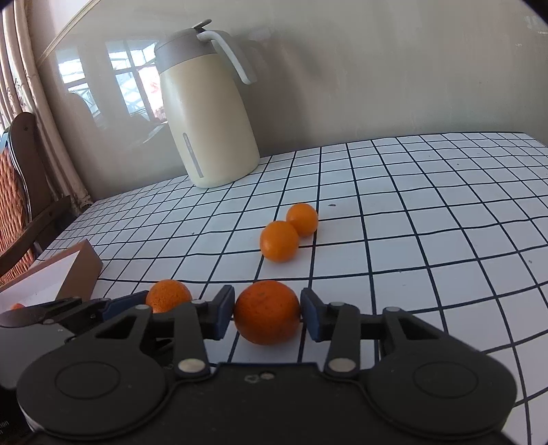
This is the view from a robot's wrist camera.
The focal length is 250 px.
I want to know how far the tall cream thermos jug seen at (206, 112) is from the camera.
35.2 cm

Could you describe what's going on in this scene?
A black gripper is reaching over a white tiled surface with dark grout lines, with a round orange fruit between its fingertips. More orange fruits are on the tiles nearby, and a cream jug stands near the wall. A shiny, reflective object and some brown items are over on the left.

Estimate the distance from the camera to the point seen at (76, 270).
24.5 cm

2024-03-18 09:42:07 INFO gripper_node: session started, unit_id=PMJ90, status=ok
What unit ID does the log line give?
The unit ID in the log line is PMJ90.

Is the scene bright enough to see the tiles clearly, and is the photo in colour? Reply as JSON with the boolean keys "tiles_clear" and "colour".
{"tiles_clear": true, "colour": true}

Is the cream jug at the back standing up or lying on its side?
Standing upright

